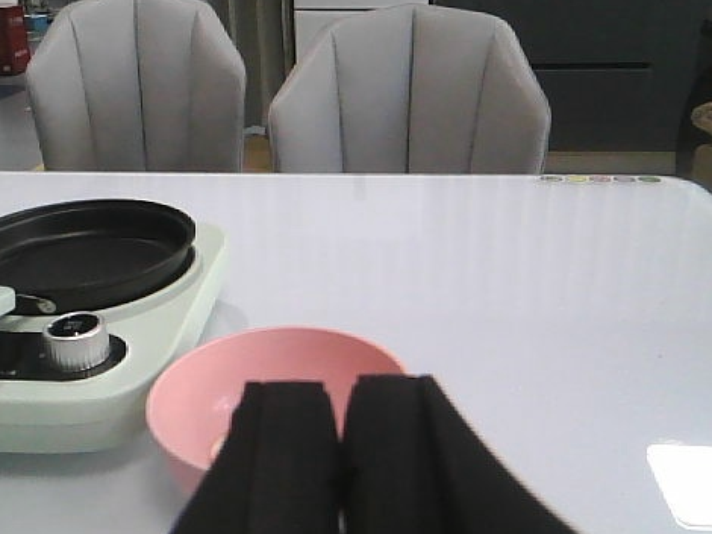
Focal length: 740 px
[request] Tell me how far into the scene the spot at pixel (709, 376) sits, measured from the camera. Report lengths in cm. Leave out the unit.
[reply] 49.9
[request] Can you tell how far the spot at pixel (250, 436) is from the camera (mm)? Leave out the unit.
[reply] 97
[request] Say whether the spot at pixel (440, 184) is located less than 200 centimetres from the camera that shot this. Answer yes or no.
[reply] yes
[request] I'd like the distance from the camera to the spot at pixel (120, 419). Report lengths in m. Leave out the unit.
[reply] 0.378
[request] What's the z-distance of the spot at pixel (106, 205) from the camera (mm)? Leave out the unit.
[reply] 578
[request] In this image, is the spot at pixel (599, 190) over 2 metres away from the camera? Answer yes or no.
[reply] no
